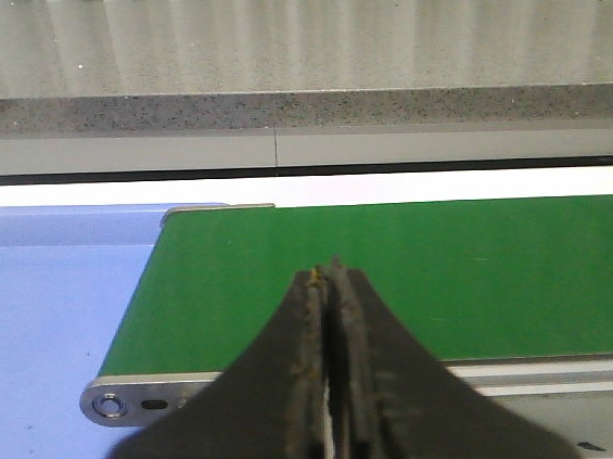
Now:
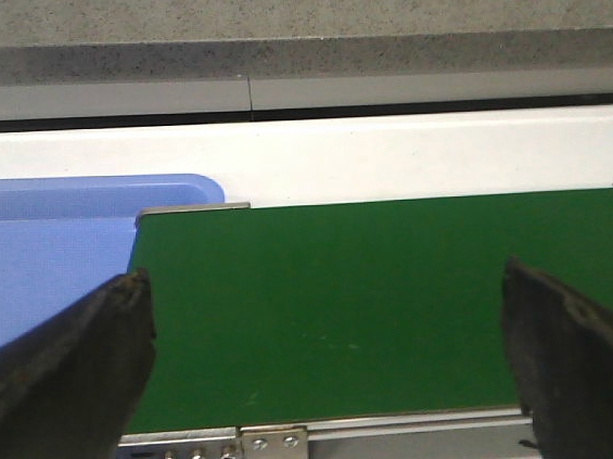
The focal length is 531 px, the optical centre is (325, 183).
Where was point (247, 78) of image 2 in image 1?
[274, 133]
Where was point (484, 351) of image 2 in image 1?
[524, 314]
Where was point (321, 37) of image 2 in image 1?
[344, 90]
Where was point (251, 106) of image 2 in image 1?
[276, 162]
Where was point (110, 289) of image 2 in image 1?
on the gripper
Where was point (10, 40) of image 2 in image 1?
[61, 93]
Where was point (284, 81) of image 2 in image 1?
[309, 136]
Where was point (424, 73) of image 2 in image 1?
[442, 127]
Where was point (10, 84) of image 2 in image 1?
[54, 134]
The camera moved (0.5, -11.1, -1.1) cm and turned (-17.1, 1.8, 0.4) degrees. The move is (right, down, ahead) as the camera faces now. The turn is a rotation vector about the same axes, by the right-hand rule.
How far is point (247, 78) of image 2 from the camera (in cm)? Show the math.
Same point in image 1: (274, 133)
Lens distortion: small
Without the rotation = (274, 133) rotated by (17.1, -1.8, -0.4) degrees = (251, -37)
Shift in y = -37 - 78 = -115 px
Pixels from centre = -37 - 183 = -220 px
Depth = (focal length × move down - pixels from centre × move ahead) / shift = (531 × (-11.1) - (-220) × (-1.1)) / (-115) = (-5894.1 - 242) / (-115) = -6136.1 / (-115) = 53.4 cm
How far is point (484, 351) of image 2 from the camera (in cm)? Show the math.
Same point in image 1: (524, 314)
Lens distortion: small
Without the rotation = (524, 314) rotated by (17.1, -1.8, -0.4) degrees = (500, 151)
Shift in y = 151 - 351 = -200 px
Pixels from centre = 151 - 183 = -32 px
Depth = (focal length × move down - pixels from centre × move ahead) / shift = (531 × (-11.1) - (-32) × (-1.1)) / (-200) = (-5894.1 - 35.2) / (-200) = -5929.3 / (-200) = 29.6 cm
